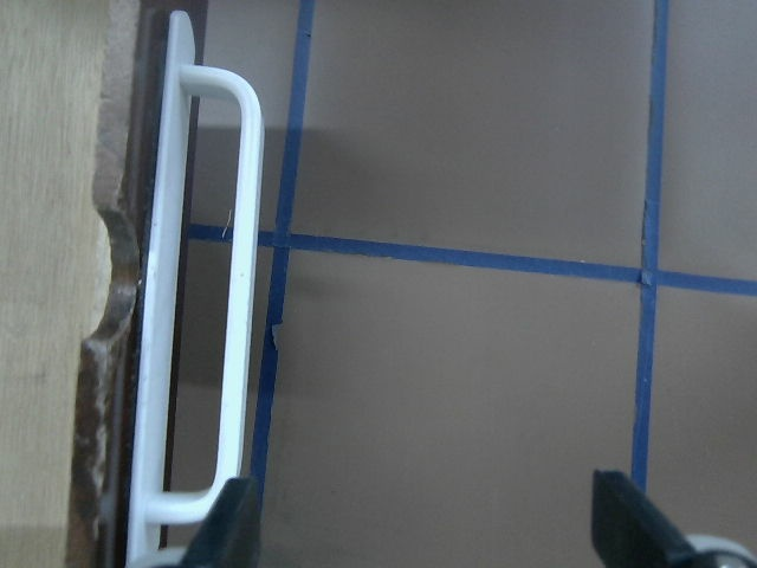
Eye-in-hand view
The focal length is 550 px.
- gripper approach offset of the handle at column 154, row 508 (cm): 3.2
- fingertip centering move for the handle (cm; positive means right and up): (-9.2, -2.3)
